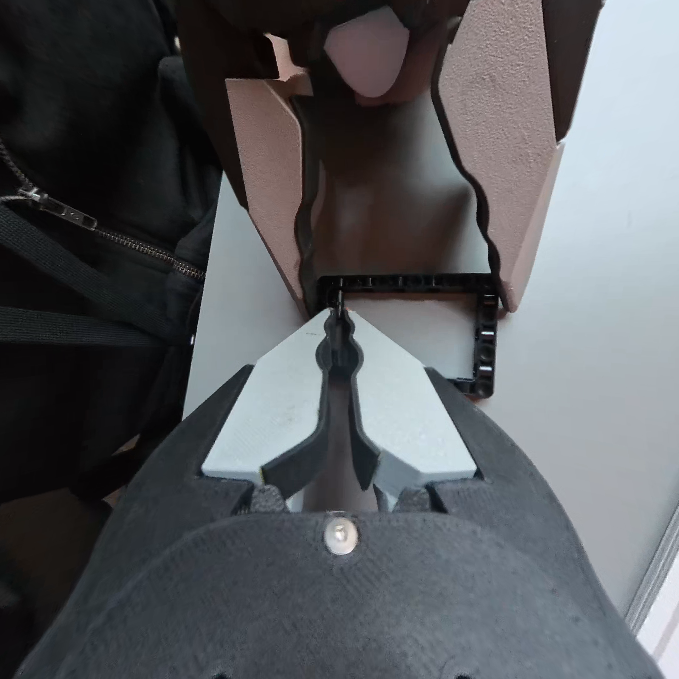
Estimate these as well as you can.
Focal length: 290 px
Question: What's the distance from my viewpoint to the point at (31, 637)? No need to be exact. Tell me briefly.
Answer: Around 25 centimetres.

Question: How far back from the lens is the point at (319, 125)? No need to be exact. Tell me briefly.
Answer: 17 centimetres from the camera.

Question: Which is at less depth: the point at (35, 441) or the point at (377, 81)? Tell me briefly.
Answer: It's the point at (377, 81).

